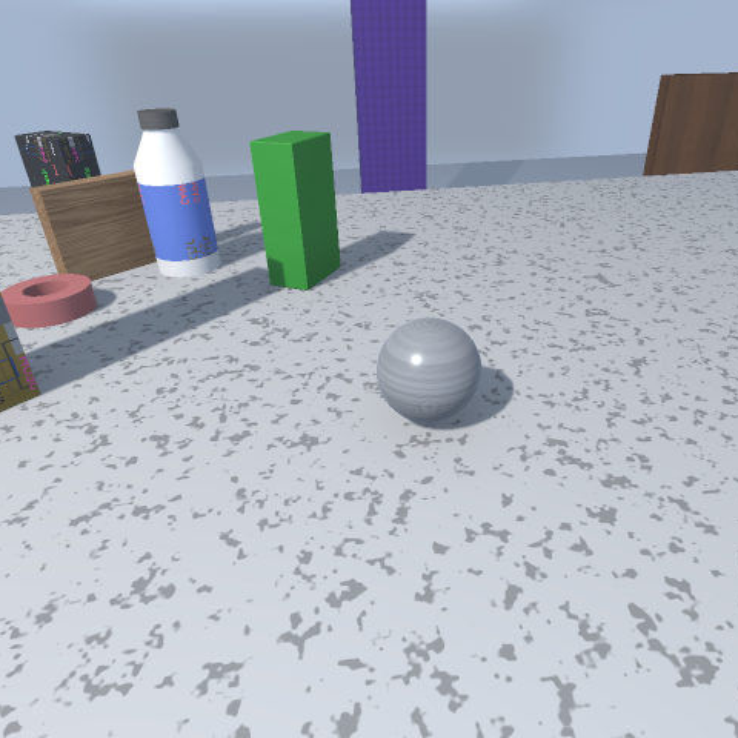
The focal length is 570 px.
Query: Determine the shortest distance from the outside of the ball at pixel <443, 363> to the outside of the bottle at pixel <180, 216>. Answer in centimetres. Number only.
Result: 27.3
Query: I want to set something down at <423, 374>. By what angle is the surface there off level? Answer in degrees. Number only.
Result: 64
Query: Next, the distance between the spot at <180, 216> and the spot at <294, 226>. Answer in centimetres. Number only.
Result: 11.0
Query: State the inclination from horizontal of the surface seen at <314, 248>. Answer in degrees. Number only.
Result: 90
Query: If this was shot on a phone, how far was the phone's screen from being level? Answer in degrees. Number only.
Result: 60
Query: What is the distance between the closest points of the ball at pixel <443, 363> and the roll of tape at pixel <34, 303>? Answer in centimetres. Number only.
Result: 26.9
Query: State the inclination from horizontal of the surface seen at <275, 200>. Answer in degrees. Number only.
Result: 90
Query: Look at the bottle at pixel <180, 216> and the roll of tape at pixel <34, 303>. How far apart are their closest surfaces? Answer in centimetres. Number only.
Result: 6.5
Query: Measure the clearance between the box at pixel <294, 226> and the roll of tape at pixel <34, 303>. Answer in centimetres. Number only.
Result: 13.7
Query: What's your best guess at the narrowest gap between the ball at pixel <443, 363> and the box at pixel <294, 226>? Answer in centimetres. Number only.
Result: 17.9
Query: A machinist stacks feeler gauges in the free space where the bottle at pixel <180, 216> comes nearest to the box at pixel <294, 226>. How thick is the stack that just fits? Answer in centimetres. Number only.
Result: 7.1
